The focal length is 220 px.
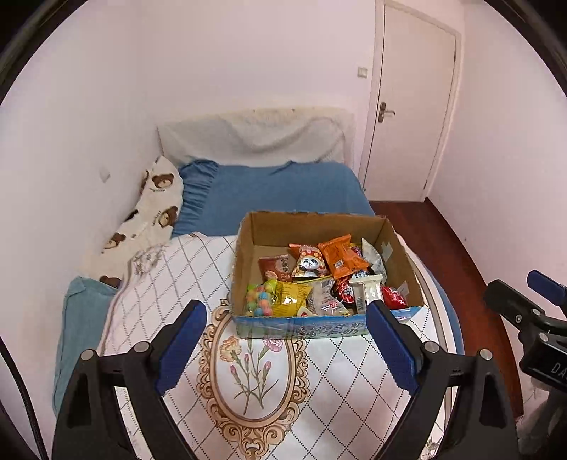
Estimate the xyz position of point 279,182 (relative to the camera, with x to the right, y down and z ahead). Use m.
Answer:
(-0.038, -0.367, 1.409)

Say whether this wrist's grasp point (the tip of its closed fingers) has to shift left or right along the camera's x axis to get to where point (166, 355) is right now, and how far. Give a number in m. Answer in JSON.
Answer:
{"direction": "left", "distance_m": 0.045}

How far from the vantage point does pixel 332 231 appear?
19.84 inches

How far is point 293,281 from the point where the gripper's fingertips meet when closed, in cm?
33.7

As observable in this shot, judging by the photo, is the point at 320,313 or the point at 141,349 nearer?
the point at 141,349

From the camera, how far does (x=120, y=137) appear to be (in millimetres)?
941

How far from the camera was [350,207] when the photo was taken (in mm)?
1230

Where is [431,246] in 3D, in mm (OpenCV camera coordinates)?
(1266, 70, 1585)

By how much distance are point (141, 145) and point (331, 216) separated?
1.45 meters

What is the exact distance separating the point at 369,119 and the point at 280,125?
720mm

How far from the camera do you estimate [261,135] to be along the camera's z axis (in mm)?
1465

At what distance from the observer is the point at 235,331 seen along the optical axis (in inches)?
15.35

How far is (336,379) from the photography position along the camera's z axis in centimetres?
32.3

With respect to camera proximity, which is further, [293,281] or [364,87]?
[364,87]

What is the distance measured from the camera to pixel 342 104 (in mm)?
1381

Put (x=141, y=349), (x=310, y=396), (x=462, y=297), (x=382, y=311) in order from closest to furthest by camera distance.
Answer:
(x=141, y=349)
(x=382, y=311)
(x=310, y=396)
(x=462, y=297)

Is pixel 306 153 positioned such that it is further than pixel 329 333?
Yes

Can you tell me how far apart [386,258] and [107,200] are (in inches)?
51.99

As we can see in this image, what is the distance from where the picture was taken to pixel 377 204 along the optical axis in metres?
1.97

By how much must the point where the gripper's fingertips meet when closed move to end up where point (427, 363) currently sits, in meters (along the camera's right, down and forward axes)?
(0.053, 0.012, -0.072)

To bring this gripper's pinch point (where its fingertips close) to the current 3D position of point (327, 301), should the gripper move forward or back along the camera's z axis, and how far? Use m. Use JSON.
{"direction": "forward", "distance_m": 0.256}

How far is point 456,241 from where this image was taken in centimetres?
161.2

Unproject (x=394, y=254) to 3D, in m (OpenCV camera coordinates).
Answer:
(0.244, 0.037, 0.440)

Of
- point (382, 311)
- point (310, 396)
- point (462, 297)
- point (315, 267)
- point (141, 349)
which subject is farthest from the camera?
point (462, 297)

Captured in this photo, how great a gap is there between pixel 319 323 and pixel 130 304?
456 millimetres

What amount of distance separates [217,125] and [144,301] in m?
1.38

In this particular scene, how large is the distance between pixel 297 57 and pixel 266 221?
138.2 centimetres
